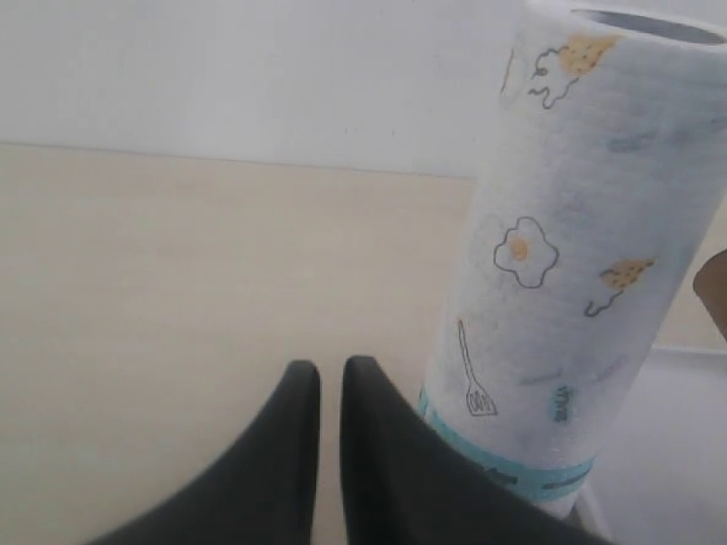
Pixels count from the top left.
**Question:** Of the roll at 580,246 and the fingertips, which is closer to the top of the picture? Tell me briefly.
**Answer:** The roll at 580,246 is nearer the top of the picture than the fingertips.

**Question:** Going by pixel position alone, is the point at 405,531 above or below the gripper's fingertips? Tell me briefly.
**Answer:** In the photo, the point at 405,531 is below the gripper's fingertips.

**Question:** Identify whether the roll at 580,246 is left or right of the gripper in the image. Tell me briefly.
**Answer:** Right, judging by the image.

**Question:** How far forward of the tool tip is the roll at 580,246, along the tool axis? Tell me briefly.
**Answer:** About 8.6 cm, forward only.

